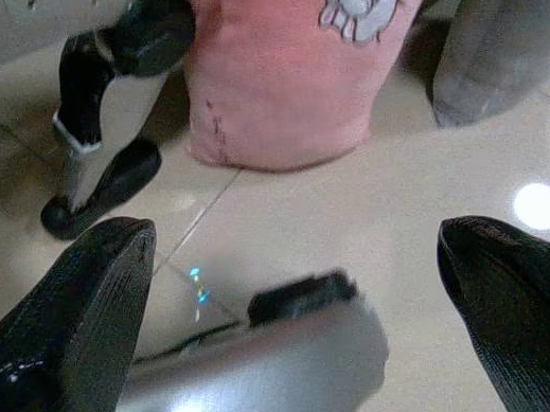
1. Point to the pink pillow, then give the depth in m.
287,63, 0.40 m
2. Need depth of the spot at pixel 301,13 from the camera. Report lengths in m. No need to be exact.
0.35
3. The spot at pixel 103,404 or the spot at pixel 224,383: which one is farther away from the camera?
spot at pixel 224,383
